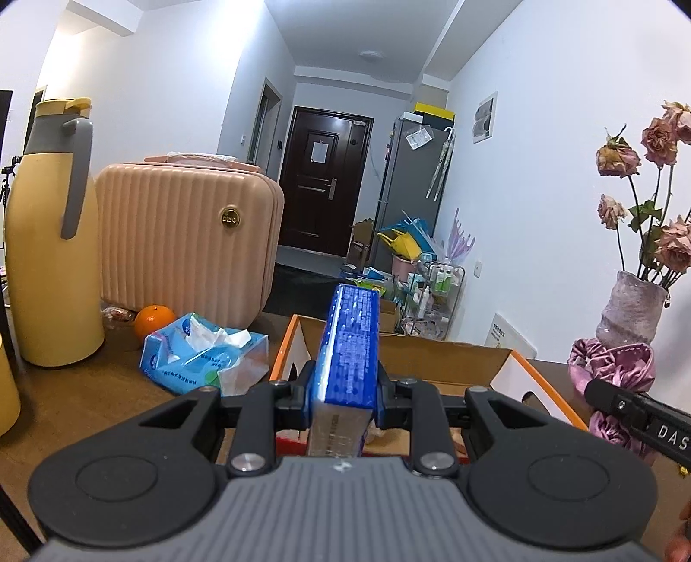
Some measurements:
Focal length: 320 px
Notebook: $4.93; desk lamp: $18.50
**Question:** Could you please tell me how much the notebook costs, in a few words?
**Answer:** $4.93

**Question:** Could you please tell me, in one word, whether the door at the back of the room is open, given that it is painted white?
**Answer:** Brown

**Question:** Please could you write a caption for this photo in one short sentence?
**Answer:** A black gripper holds up a small blue and white item in a bright room.

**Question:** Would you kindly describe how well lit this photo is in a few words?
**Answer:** Bright and evenly lit

**Question:** What depth does the camera see point x=565, y=217 at? Roughly is fine. Write numbers in words.
**Answer:** Forty inches

**Question:** If I'm looking through this camera, how far away is the orange at x=153, y=320? Roughly is fine. Write numbers in words.
**Answer:** Fourteen inches

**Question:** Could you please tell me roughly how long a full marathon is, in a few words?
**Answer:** About 42.2 kilometres

**Question:** From where this photo was taken, how far away is the opened light-blue tissue pack at x=199, y=355? Roughly is fine. Write numbers in words.
**Answer:** Twelve inches

